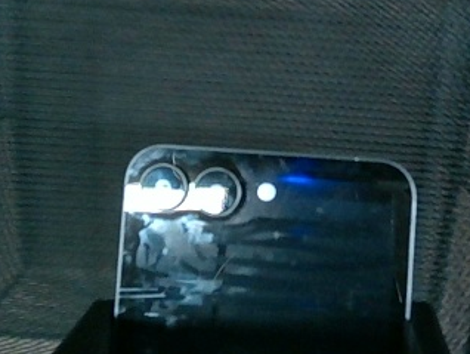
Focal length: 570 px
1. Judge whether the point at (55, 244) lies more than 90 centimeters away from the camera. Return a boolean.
False
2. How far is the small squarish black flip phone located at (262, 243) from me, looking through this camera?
15 centimeters.
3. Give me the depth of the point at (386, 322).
15 centimeters.
